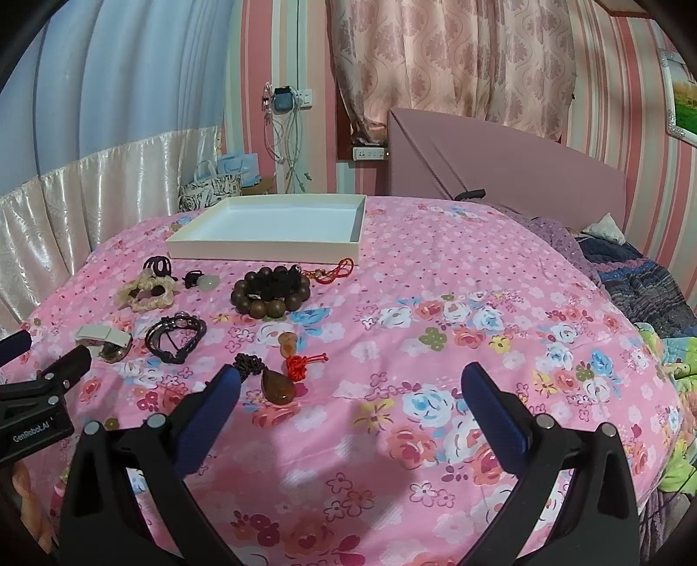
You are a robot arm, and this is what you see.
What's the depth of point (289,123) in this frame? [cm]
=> 104.9 cm
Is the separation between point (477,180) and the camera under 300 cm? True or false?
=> true
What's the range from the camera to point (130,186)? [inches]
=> 21.0 in
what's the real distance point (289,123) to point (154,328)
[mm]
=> 1134 mm
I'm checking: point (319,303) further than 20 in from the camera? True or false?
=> false
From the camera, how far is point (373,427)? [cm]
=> 17.1 cm
